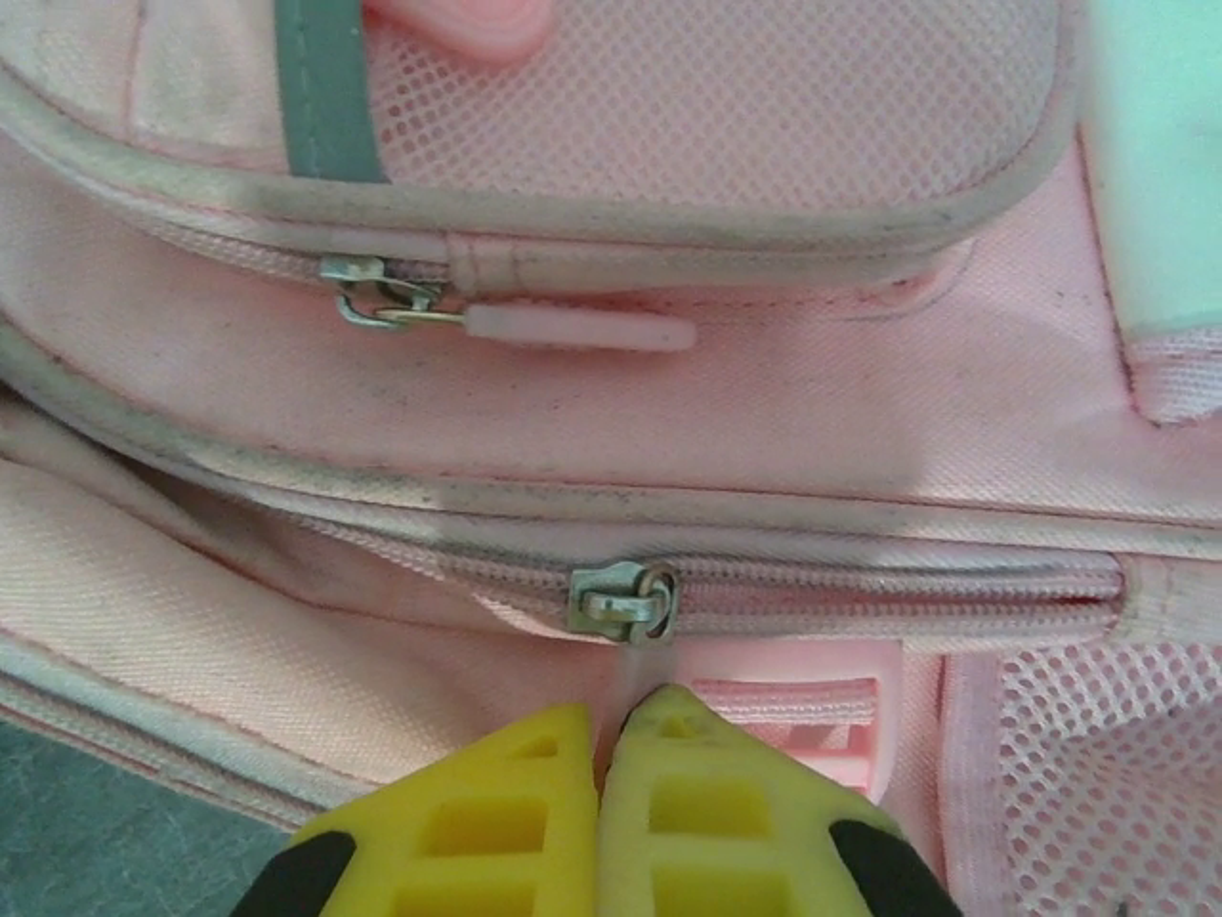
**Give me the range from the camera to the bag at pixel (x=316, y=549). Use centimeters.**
Estimated at 9.1 cm.

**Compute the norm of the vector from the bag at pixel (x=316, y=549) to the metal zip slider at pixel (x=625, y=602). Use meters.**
Just about 0.039 m.

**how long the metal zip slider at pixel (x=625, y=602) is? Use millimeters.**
12 mm or so.

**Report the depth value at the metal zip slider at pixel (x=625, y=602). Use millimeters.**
83 mm.

